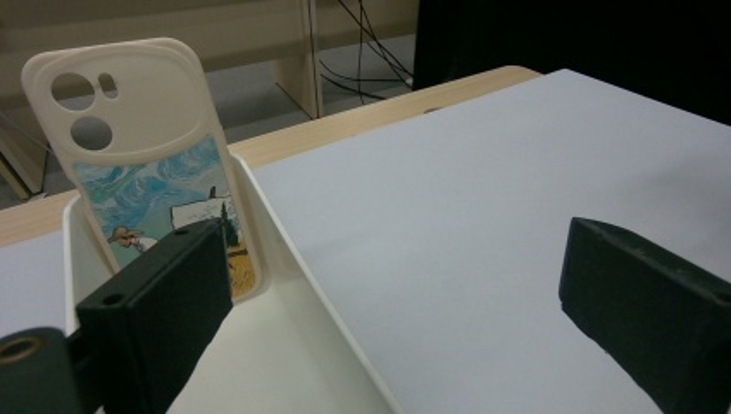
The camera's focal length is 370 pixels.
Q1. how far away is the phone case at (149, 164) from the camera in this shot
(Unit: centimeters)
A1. 20.7cm or so.

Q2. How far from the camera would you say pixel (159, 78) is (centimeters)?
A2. It's 19.6cm away.

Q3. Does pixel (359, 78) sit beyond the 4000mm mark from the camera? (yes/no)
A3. No.

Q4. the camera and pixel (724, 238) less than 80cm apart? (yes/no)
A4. Yes.

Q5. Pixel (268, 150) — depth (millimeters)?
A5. Around 455mm.

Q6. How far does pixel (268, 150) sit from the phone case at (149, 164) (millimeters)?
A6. Straight line: 252mm.

